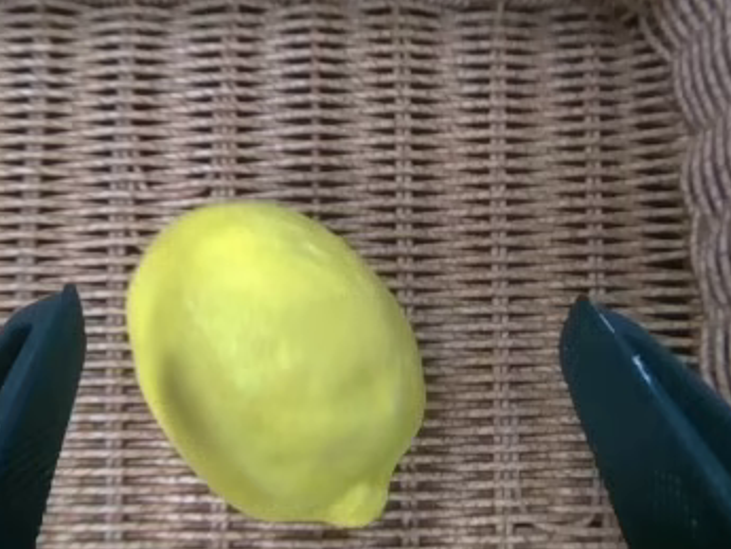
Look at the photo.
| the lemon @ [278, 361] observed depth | 14.3 centimetres |
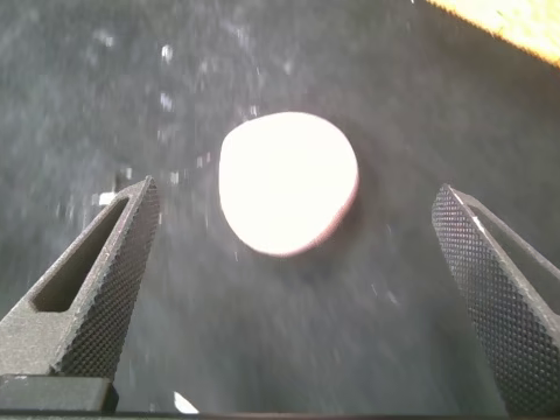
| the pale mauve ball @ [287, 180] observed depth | 17.3 centimetres |
